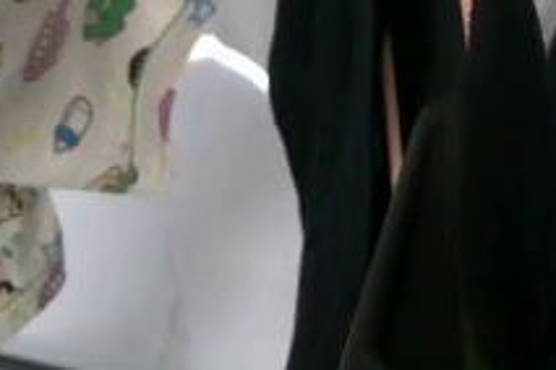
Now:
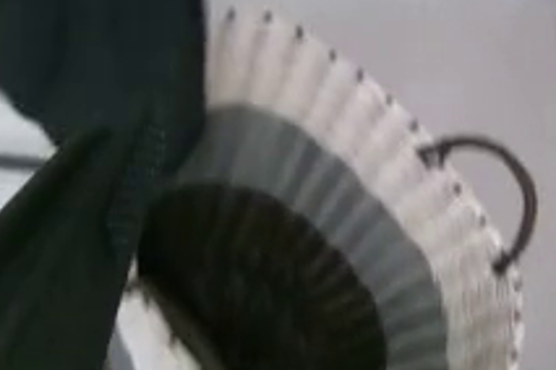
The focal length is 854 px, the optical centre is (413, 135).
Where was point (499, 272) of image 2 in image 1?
out of view
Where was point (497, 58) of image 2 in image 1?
out of view
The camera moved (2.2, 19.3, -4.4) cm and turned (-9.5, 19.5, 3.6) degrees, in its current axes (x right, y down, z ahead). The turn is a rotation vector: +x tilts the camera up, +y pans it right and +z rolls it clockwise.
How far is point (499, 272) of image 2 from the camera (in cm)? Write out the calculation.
In image 1: out of view, so can't triangulate
Depth ≈ 85.8 cm
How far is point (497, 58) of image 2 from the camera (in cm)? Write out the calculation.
In image 1: out of view, so can't triangulate
Depth ≈ 152.5 cm
